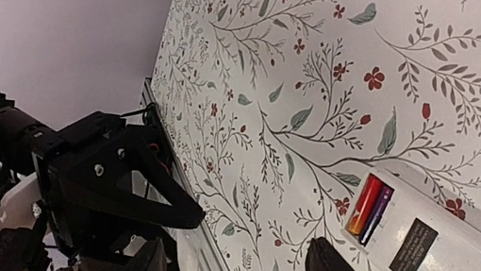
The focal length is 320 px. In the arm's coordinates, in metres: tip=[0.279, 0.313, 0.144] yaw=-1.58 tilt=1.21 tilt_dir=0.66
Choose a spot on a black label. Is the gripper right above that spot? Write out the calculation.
Black label: at (421, 237)
Where the gripper would land: (414, 222)
Offset right in the image: about 0.004 m
Offset up in the image: about -0.009 m
Image right, in the arm's axes = (cos(yaw), sin(yaw)) = (cos(-1.58), sin(-1.58)) = (-0.009, -1.000)
Image up, in the arm's axes = (-sin(yaw), cos(yaw)) = (1.000, -0.009)
Move = offset right * image right + offset up * image up = 0.004 * (-0.009, -1.000) + (-0.009) * (1.000, -0.009) = (-0.009, -0.004) m
Target = tip + move = (0.279, 0.313) + (-0.009, -0.004) = (0.270, 0.309) m
Distance to move = sqrt((-0.009)^2 + (-0.004)^2) = 0.010 m
Lined up (within 0.02 m)? 0.010 < 0.02, so yes
